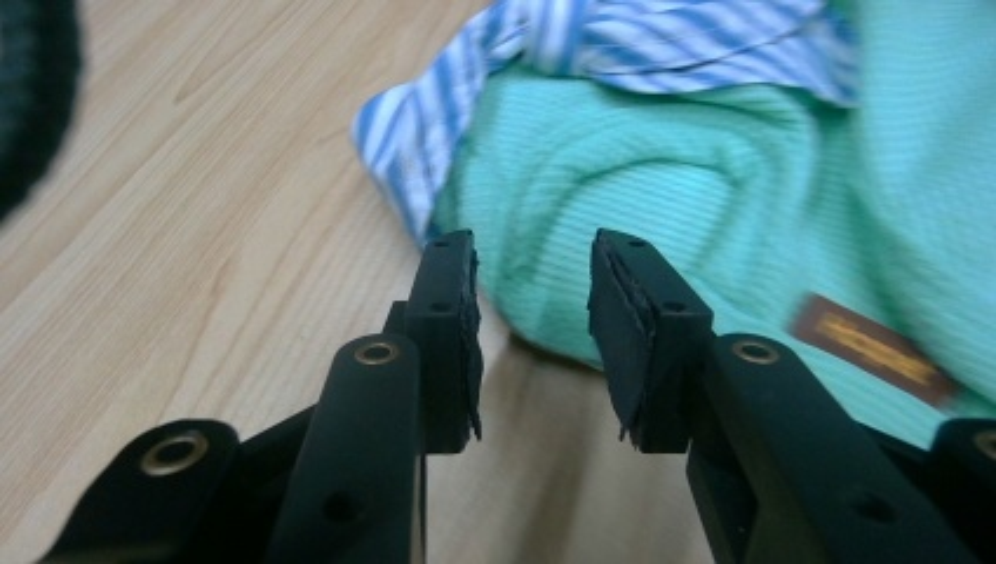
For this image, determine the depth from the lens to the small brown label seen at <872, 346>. 0.103 m
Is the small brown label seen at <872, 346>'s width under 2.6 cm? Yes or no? yes
